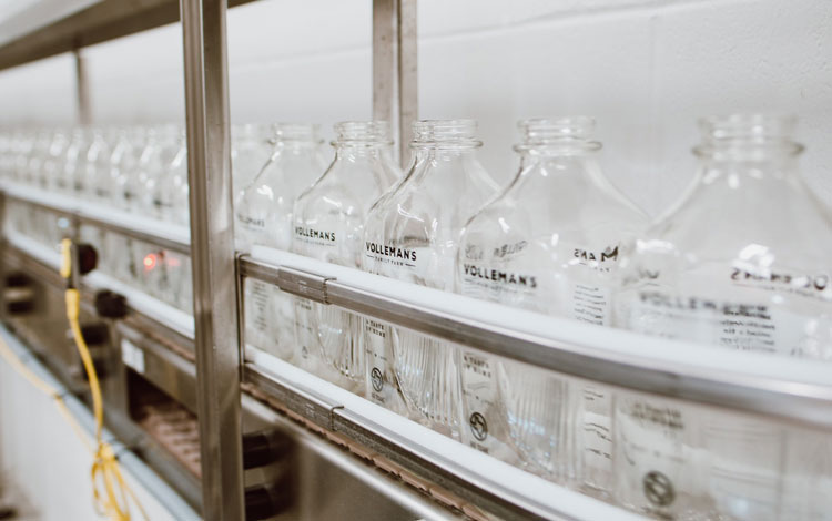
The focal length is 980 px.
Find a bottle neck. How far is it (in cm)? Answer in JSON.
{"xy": [748, 162], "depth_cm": 56.0}
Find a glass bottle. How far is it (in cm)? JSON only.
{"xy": [550, 279], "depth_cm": 64.3}
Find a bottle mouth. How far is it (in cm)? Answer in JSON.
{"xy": [747, 132], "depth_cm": 55.1}
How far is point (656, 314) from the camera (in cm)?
56.3
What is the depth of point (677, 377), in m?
0.514
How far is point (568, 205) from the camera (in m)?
0.671
